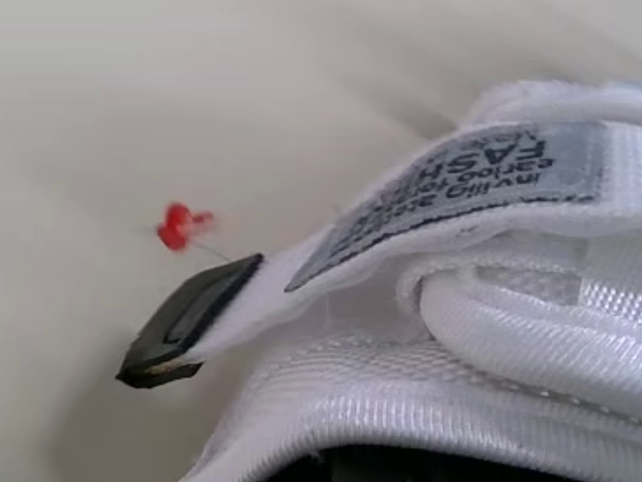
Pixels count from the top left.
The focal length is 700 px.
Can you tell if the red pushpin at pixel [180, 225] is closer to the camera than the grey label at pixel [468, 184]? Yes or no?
no
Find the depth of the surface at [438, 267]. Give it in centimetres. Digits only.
6.7
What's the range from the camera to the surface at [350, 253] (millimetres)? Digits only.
74
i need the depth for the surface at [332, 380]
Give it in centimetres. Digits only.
6.8
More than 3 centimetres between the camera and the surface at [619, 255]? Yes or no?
yes
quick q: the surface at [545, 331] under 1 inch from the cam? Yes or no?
no
